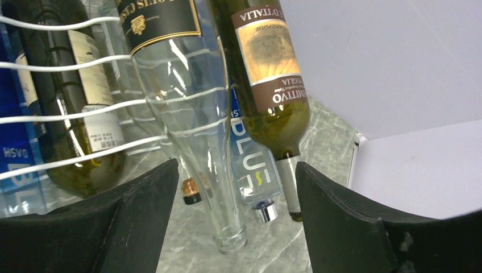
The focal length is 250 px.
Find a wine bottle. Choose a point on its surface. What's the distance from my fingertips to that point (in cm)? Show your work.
Where the fingertips would meet: pixel (235, 166), depth ≈ 14.9 cm
Wine bottle: pixel (253, 31), depth ≈ 23.9 cm
Forward = object depth - fingertip depth = 23.9 - 14.9 = 9.0 cm
Right of the fingertips ≈ 1.4 cm
Down from the fingertips ≈ -11.9 cm
Straight-line distance = √(forward² + right² + down²) = √(9.0² + 1.4² + (-11.9)²) = 15.0 cm
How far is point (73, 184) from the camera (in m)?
0.238
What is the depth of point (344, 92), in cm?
48.2
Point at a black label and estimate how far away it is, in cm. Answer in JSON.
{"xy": [156, 20], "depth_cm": 18.8}
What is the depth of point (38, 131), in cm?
22.5
